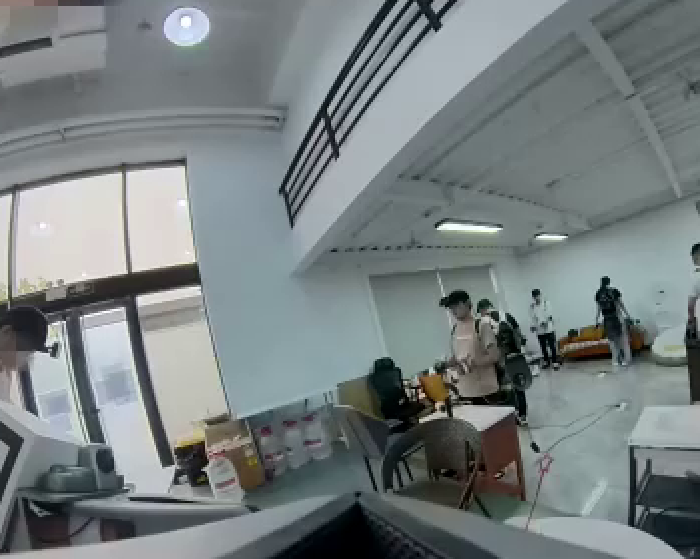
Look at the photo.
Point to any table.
(x=609, y=546)
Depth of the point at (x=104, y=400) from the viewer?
approx. 3.09m
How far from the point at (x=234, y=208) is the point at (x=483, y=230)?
approx. 3.49m
